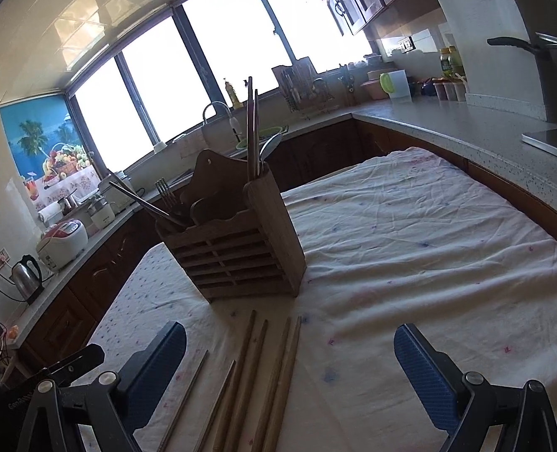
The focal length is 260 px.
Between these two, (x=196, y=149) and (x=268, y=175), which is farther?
(x=196, y=149)

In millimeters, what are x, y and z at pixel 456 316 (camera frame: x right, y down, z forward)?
(155, 75, 175)

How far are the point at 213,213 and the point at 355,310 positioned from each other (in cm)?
18.9

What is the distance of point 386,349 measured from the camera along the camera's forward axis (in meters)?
0.183

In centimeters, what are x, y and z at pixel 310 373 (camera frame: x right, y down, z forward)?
(2.7, 12.5, 19.3)

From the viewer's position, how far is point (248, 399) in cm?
18.9

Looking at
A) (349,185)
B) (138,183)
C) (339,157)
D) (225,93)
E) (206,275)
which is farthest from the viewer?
(138,183)

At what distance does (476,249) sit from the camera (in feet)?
0.728

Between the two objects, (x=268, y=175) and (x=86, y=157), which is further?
(x=86, y=157)

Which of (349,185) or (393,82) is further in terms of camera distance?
(393,82)

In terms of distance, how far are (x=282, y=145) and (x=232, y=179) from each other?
1.060m

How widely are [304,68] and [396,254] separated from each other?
1538 millimetres

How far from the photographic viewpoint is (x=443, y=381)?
0.190 ft

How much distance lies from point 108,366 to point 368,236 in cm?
44.1

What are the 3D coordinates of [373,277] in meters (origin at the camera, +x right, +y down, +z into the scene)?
(0.103, 0.055, 0.262)

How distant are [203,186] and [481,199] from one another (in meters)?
0.391

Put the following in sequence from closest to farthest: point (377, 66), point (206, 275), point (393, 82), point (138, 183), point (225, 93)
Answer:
point (206, 275)
point (393, 82)
point (377, 66)
point (225, 93)
point (138, 183)

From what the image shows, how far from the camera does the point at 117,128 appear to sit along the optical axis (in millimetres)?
1942

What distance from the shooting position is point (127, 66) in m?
1.699

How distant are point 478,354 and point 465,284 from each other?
0.078m

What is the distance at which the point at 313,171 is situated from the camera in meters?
1.350

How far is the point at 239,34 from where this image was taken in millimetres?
1615

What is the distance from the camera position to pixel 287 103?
1539 mm
